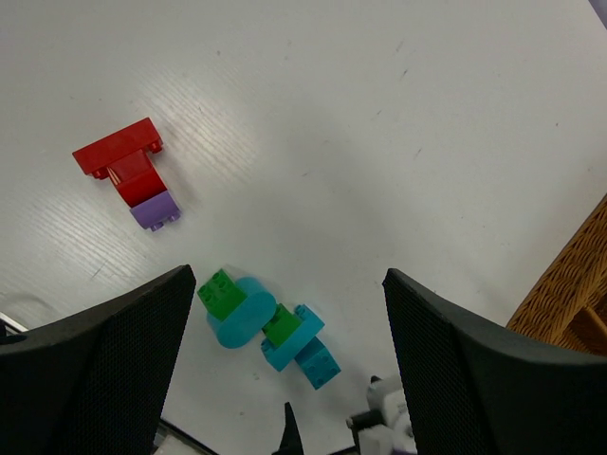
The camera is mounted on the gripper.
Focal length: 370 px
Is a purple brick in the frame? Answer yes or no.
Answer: yes
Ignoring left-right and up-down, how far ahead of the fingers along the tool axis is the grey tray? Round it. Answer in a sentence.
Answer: I can't answer that: there isn't a grey tray in the photo.
